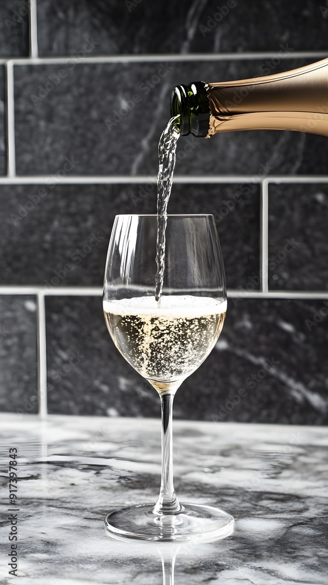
What depth would a depth sensor at the camera report for the wine glass? Reply in plain English.
It's roughly 26.0 inches from the lens.
Distance of the glass foot from the lens? Reply in plain English.
The camera is 26.7 inches from the glass foot.
Is the gap between the camera and the glass stem at (167, 461) smaller than 10 inches?
no
